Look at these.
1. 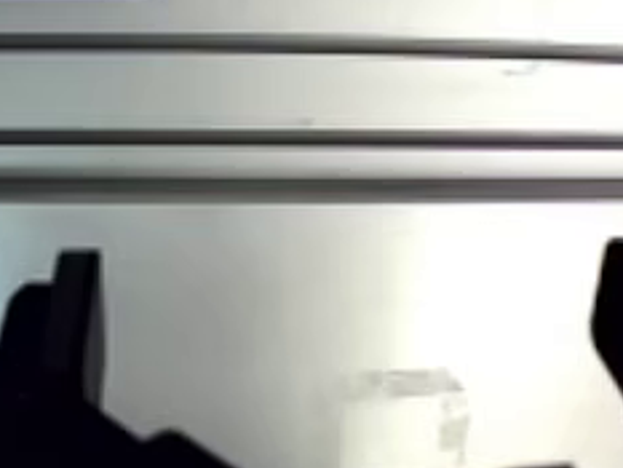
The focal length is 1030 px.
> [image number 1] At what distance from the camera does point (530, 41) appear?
52.6 cm.
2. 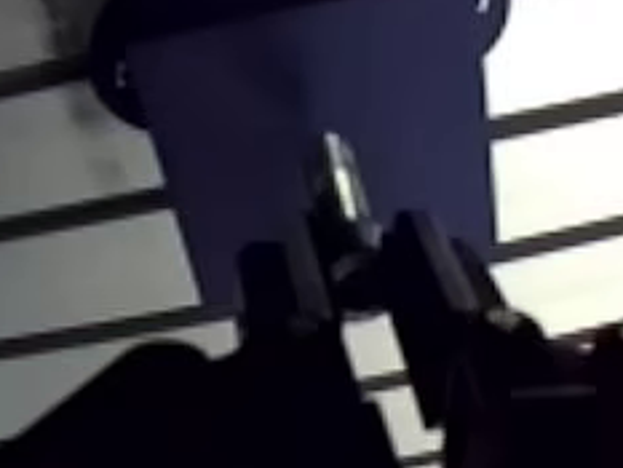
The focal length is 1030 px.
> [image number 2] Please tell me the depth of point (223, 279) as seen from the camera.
24.5 cm.
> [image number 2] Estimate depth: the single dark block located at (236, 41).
20.9 cm.
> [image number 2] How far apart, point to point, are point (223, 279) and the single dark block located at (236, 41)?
6.3 cm.
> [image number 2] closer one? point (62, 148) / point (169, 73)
Point (169, 73).
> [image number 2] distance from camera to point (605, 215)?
34.3 cm.
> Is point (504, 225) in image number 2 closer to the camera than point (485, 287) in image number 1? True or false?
True.
